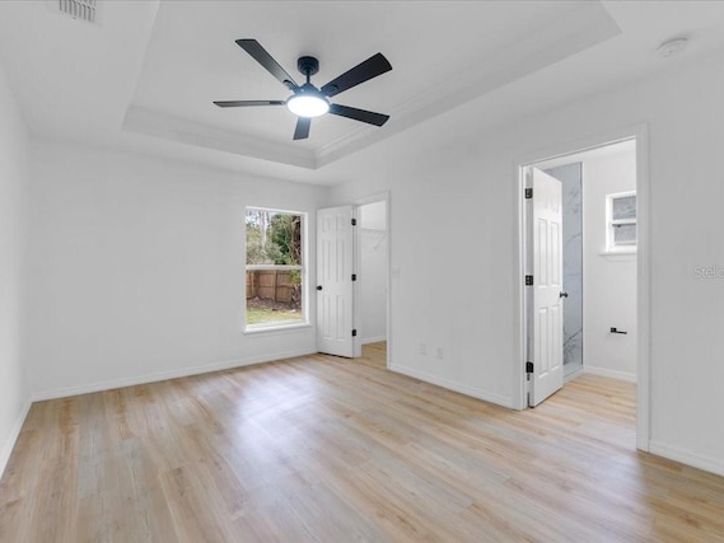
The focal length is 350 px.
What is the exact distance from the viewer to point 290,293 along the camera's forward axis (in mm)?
5278

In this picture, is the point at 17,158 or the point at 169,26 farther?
the point at 17,158

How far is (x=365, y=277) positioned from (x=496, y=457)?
430cm

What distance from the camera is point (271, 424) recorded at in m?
2.85

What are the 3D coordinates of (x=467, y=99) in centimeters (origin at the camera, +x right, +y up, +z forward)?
(81, 133, 276)

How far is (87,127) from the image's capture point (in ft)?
10.2

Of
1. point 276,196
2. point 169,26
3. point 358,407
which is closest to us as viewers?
point 169,26

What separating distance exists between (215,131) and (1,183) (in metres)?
1.87

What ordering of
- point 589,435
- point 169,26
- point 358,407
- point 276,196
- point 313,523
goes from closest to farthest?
point 313,523
point 169,26
point 589,435
point 358,407
point 276,196

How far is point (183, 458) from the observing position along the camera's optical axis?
2.33 meters

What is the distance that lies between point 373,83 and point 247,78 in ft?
3.21

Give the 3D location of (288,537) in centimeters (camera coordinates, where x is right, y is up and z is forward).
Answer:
(-35, -125, 165)

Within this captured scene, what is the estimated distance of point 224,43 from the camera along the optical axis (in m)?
2.30

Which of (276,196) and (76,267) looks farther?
(276,196)

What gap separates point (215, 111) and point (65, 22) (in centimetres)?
148

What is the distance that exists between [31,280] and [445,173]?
4203 mm

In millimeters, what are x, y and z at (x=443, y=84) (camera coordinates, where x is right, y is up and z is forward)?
(647, 1492, 2843)

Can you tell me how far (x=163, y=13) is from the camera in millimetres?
2006

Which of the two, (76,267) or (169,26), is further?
(76,267)

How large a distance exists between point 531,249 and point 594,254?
175cm

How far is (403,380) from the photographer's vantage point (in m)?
3.98

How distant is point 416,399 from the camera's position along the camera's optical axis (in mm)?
3403

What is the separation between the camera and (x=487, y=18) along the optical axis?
2112mm
